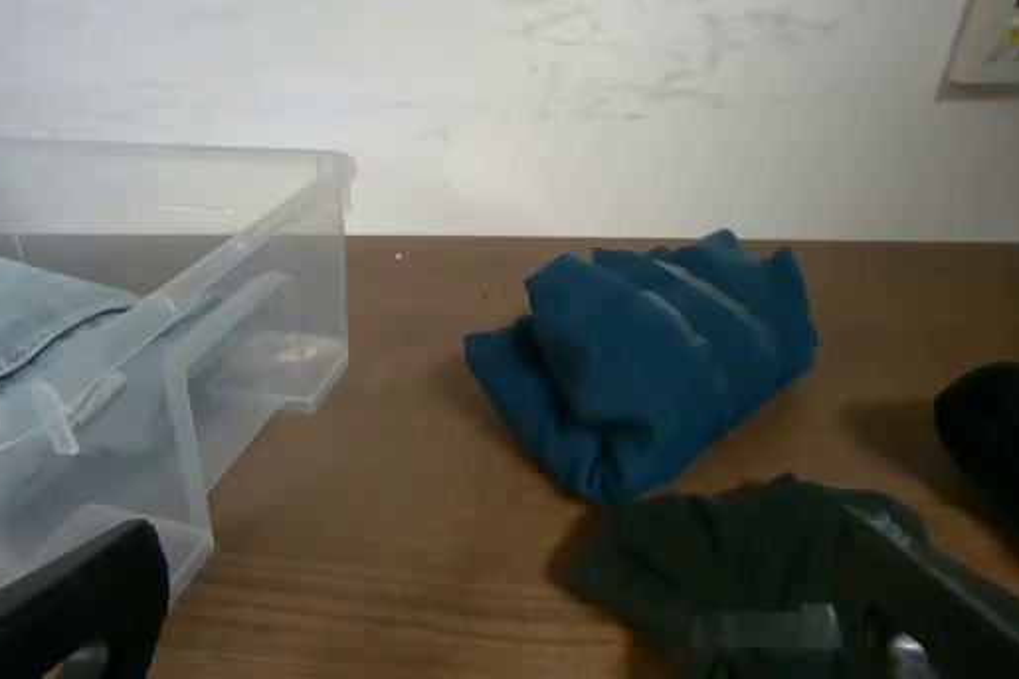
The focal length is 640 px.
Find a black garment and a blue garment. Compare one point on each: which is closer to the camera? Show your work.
Black garment: at (687, 559), depth ~ 25.5 cm
Blue garment: at (665, 335), depth ~ 30.5 cm
Comparison: 25.5 < 30.5
Answer: black garment
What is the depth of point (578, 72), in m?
0.540
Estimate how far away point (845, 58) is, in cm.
51.4
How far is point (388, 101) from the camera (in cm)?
56.8
